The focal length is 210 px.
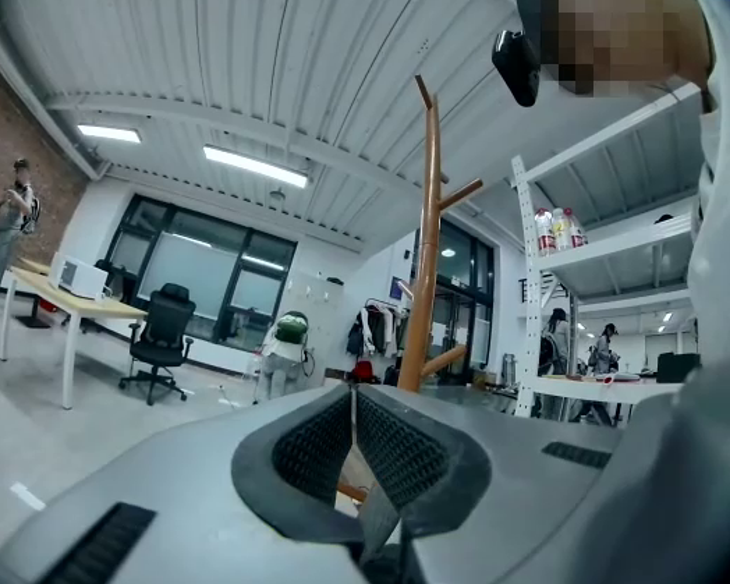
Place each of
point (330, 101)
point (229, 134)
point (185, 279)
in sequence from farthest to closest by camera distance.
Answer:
point (185, 279)
point (229, 134)
point (330, 101)

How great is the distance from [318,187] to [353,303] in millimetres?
2089

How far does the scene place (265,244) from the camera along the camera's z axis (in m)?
3.675

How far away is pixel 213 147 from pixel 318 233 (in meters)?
2.260

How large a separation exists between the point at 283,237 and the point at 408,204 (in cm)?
244.4

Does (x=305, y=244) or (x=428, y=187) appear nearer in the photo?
(x=428, y=187)

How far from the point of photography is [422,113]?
144.8 centimetres

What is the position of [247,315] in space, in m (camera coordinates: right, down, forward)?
(-2.083, 0.434, 3.414)

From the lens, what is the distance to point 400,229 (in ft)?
9.884

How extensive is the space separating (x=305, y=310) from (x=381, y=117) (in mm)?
2589

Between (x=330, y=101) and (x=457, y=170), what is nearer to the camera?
(x=330, y=101)

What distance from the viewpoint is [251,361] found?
302.8 cm

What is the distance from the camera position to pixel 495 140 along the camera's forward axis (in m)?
1.496

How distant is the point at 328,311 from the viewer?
10.545 feet

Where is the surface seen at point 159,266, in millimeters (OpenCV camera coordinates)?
(-3719, -432, 2837)

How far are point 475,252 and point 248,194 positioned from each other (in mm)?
5985

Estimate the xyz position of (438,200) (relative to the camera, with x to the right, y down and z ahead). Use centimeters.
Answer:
(13.1, -16.2, 34.6)

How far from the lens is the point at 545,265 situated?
62.8 centimetres

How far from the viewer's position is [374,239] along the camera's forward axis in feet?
11.969

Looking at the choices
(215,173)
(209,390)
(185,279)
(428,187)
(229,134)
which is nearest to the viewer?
(428,187)

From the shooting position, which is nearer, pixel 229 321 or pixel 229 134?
pixel 229 134

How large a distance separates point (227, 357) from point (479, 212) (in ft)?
21.026

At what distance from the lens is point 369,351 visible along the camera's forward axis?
342.3cm
